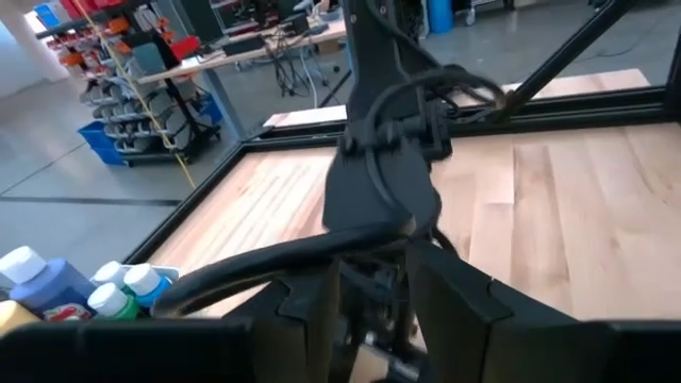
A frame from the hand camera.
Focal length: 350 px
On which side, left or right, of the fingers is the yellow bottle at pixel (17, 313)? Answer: left
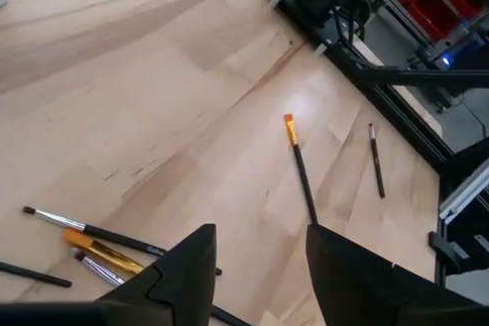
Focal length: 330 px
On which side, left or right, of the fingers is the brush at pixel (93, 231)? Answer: left
